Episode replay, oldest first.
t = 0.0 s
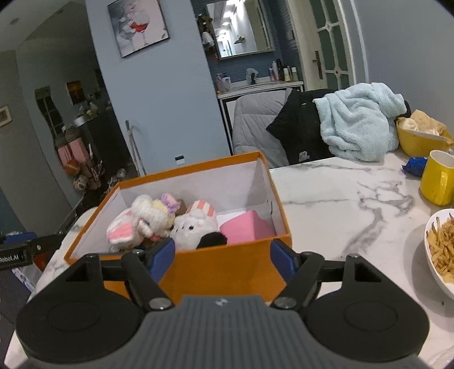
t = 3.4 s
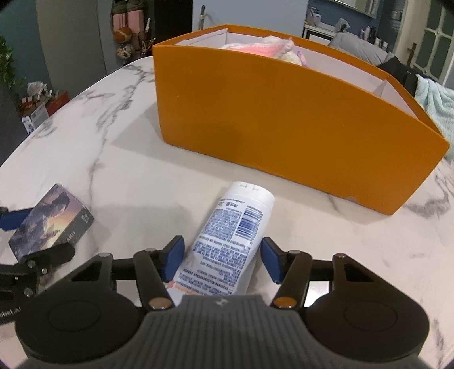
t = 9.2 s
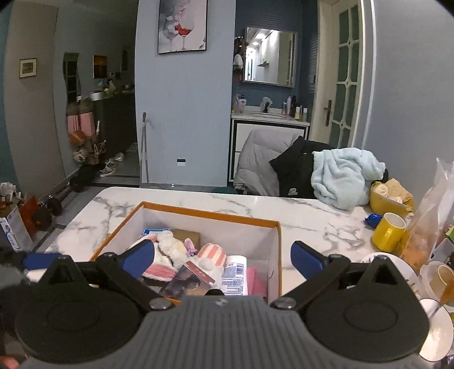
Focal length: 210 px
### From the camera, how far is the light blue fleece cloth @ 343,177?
Maybe 0.663 metres.

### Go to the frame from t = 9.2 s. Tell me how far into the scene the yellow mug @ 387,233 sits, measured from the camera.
The yellow mug @ 387,233 sits about 0.429 metres away.

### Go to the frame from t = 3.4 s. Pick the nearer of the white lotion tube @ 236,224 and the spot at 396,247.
The white lotion tube @ 236,224 is closer.

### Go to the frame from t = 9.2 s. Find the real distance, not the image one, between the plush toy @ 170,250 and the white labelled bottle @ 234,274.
Close to 0.122 metres.

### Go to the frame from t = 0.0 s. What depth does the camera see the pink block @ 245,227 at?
About 0.334 metres.

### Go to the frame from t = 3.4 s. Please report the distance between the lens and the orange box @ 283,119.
About 0.165 metres from the camera.

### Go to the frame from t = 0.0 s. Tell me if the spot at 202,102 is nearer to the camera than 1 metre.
no

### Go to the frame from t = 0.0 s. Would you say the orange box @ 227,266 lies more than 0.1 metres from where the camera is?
yes

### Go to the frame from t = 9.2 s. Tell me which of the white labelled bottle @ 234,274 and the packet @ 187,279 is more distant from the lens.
The white labelled bottle is more distant.

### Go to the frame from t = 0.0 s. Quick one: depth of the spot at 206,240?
Estimated at 0.285 metres.

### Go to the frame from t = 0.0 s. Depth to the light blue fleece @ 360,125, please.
About 0.450 metres from the camera.

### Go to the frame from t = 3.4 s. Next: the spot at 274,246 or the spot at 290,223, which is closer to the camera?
Looks like the spot at 274,246.

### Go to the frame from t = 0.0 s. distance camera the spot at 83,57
2.518 metres or so.

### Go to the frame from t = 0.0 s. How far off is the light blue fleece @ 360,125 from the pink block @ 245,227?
It comes to 0.410 metres.

